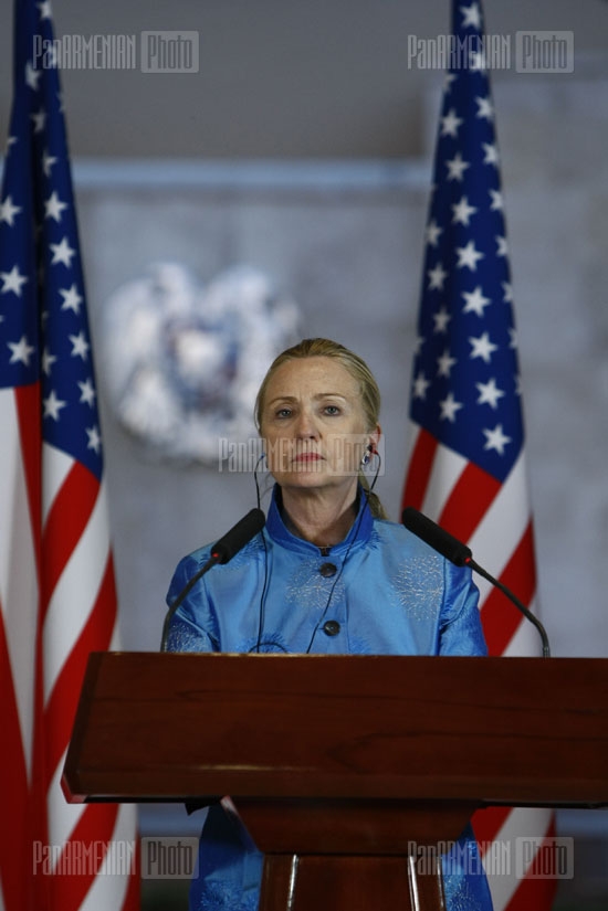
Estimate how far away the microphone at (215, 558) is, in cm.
729.3
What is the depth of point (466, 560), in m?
7.319
